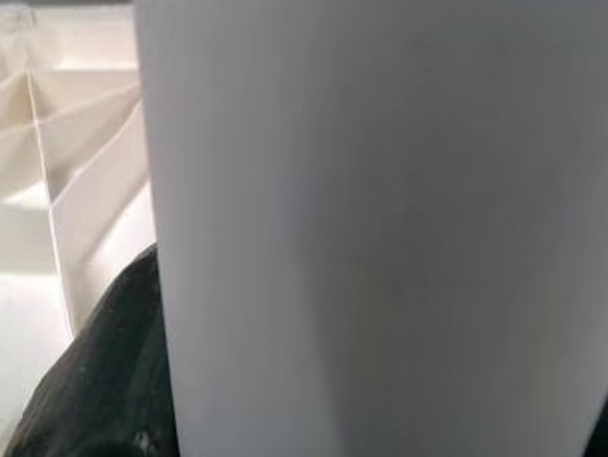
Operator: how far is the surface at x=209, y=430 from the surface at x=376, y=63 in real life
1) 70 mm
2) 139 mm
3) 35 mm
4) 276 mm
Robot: 3) 35 mm
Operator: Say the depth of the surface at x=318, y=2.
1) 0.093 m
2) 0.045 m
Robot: 2) 0.045 m
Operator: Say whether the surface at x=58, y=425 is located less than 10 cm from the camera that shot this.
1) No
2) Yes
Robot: 2) Yes
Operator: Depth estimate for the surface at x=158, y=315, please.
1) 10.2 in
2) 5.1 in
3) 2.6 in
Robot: 3) 2.6 in
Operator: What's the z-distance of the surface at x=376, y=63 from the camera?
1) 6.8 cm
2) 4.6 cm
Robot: 2) 4.6 cm
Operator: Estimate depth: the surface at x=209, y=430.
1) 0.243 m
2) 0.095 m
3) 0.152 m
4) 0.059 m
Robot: 4) 0.059 m
